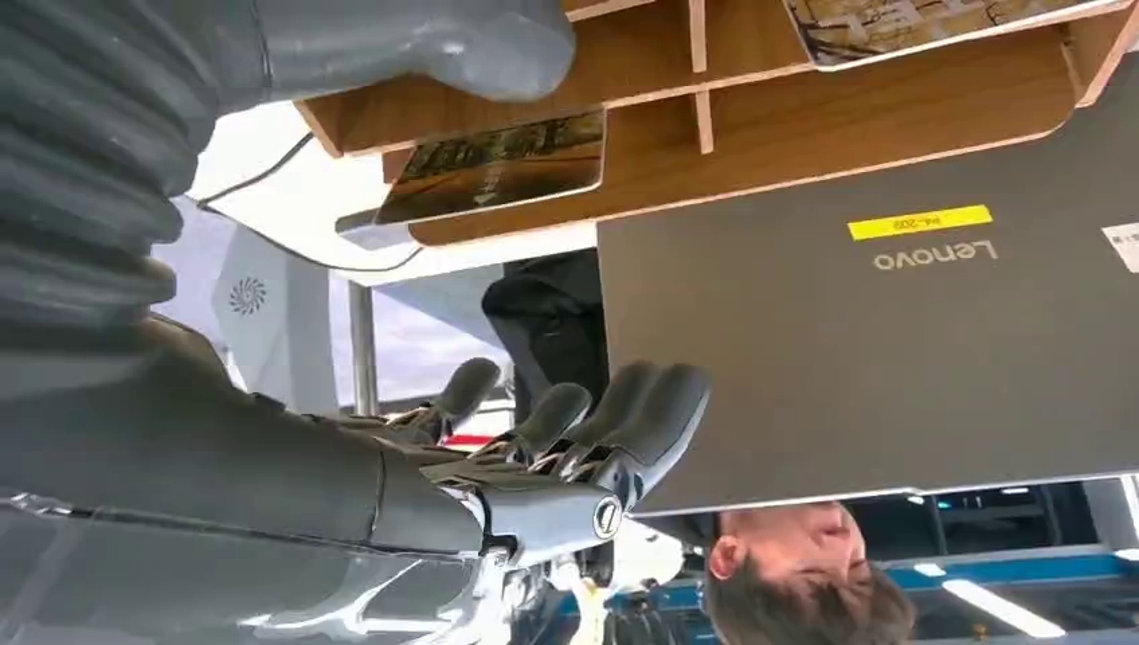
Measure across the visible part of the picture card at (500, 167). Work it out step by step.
Actual size ~ 5.3 cm
Edge pixels: (391, 189), (603, 148)
Size in pixels = sqrt((603 - 391)**2 + (189 - 148)**2) = 216 px
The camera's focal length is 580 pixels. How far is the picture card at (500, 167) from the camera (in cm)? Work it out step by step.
Depth = focal length * actual size / size in pixels = 580 * 5.3 / 216 = 14.2 cm
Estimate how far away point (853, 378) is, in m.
0.276
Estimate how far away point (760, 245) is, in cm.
32.2
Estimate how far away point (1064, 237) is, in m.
0.292
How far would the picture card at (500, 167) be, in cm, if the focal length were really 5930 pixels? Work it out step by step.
Depth = focal length * actual size / size in pixels = 5930 * 5.3 / 216 = 145.5 cm
